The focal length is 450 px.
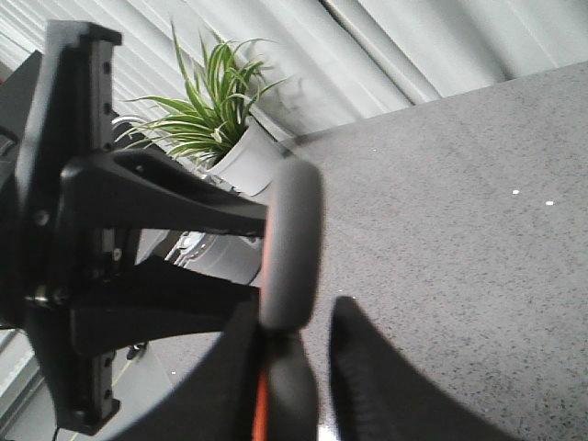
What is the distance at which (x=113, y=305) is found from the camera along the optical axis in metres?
0.16

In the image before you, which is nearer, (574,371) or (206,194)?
(206,194)

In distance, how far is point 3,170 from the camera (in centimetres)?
15.9

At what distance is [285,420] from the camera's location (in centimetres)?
7.9

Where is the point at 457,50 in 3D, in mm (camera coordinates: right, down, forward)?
(223, -225, 634)

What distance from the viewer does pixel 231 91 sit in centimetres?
102.2

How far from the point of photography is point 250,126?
107.4 centimetres

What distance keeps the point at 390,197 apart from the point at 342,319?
57.2 cm

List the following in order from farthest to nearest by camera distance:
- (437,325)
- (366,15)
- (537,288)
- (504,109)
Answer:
(366,15)
(504,109)
(437,325)
(537,288)

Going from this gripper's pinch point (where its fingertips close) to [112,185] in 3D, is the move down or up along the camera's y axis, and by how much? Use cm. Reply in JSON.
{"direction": "up", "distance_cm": 4.1}

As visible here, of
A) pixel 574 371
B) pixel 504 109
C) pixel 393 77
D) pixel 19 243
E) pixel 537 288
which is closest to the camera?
pixel 19 243

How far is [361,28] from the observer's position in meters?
0.70

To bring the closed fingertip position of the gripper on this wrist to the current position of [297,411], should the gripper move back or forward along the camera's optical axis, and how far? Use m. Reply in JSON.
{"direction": "back", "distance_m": 0.038}

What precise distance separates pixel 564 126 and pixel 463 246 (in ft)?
0.55

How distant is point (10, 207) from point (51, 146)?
0.083 ft

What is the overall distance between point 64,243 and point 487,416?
12.67 inches

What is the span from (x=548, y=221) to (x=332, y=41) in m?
0.49

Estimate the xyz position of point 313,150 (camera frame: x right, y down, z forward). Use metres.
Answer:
(0.038, -0.141, 1.045)

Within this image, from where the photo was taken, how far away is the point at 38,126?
0.525ft

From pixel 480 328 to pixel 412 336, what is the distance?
71 millimetres

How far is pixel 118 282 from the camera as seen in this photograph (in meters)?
0.17

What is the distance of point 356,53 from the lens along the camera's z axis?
0.78m

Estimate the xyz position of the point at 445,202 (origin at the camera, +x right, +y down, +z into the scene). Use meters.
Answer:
(0.180, -0.010, 0.551)

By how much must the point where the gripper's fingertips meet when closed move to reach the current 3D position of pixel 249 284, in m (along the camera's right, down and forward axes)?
(-0.088, 0.102, 0.700)

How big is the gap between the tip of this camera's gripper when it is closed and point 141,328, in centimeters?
7.4

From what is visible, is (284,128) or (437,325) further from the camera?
(284,128)

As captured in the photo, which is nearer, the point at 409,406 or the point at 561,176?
the point at 409,406
